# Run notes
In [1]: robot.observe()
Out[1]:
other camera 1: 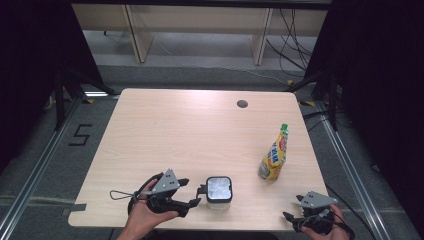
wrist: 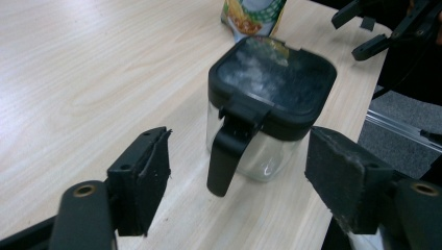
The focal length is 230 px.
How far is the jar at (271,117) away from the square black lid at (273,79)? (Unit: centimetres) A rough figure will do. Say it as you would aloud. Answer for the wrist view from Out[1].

three centimetres

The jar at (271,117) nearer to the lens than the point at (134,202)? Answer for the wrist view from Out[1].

no

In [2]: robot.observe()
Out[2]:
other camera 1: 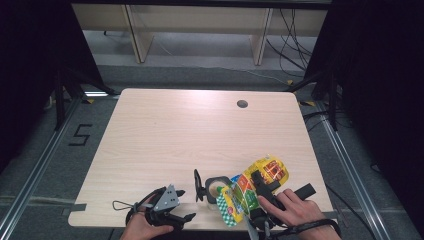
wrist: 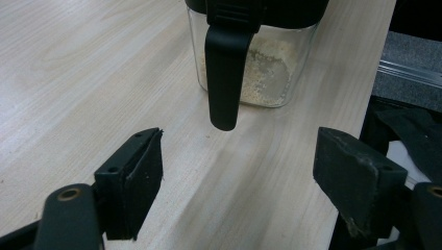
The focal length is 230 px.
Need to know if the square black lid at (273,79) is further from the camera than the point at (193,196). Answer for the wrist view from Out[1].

no

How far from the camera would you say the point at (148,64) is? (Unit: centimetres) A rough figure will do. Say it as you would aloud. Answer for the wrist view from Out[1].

twenty-eight centimetres

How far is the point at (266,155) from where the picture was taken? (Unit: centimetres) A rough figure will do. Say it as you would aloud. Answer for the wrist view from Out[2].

fifteen centimetres

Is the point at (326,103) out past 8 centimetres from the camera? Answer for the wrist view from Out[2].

yes

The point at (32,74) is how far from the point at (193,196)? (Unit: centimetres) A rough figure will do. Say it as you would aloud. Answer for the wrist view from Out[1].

twenty-three centimetres

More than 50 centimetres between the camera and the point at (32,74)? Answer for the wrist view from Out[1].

no

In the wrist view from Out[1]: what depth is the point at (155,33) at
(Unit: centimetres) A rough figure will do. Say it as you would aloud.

thirty-two centimetres

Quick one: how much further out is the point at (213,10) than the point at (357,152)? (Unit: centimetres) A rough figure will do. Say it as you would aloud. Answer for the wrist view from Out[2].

two centimetres

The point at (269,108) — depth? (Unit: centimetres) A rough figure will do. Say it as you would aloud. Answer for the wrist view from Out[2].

sixteen centimetres

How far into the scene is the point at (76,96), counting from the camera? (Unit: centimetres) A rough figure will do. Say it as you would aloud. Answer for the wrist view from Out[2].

eighteen centimetres

